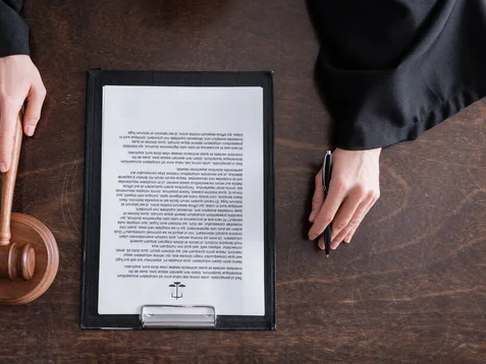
Input: I need the actual distance from the black pen located at x=326, y=189 to the black clipboard located at x=95, y=201, not the on-screen one. Reply in plain English.
Output: ~29.5 centimetres
Input: How far apart, point to point, are the gavel handle located at x=10, y=186 and pixel x=102, y=110? Reply in plain English.
Output: Somewhere around 15.3 centimetres.
Input: Less than 50 centimetres from the camera: is that where the document page is? (Y/N)
Output: N
